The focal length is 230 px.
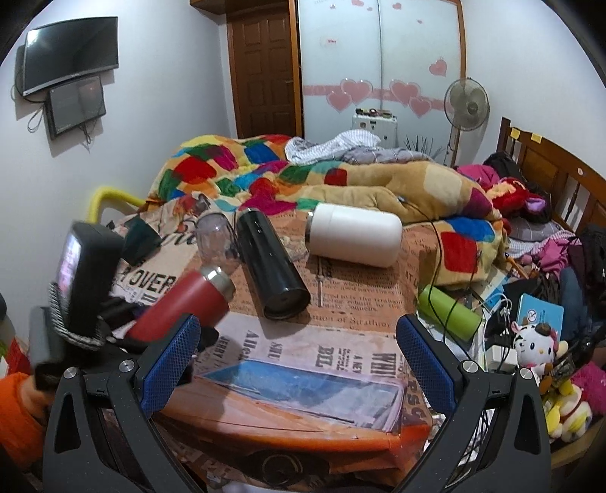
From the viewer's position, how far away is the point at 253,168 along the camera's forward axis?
967 mm

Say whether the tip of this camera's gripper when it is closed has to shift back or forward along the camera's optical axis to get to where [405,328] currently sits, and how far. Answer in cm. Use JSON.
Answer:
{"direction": "back", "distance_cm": 2.9}

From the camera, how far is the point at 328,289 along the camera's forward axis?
0.34 m

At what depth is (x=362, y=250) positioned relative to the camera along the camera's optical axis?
0.33 metres

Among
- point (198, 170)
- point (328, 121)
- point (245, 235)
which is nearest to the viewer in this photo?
point (245, 235)

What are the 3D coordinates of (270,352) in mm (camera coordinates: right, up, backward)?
(-31, -125, -271)

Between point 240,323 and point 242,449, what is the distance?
0.17 m

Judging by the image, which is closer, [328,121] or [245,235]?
[245,235]

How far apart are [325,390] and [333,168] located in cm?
72.7

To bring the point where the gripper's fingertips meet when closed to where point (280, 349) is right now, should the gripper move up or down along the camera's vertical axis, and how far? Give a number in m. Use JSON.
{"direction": "down", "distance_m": 0.086}

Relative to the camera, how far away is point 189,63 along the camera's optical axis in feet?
5.12

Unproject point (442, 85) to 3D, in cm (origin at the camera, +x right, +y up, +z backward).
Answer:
(130.4, 147.3, -138.0)

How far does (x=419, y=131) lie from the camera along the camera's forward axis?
1717mm

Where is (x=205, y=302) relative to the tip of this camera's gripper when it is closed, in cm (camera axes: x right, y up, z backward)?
(-8.5, -1.1, -7.4)

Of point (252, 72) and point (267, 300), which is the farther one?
point (252, 72)

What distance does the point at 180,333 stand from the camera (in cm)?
8.9

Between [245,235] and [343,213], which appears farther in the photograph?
[245,235]

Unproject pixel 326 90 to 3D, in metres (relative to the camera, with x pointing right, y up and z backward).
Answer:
(0.273, 1.425, -1.721)

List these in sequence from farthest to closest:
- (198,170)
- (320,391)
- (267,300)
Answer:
1. (198,170)
2. (267,300)
3. (320,391)

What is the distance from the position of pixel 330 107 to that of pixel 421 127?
0.86 meters

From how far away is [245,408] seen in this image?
0.711 feet

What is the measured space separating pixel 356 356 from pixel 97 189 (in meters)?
1.58

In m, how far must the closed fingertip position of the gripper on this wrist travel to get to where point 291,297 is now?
0.15

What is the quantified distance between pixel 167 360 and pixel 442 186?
71.7 centimetres

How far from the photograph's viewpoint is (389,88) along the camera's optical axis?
61.58 inches

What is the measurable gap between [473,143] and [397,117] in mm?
722

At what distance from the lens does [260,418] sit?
0.21m
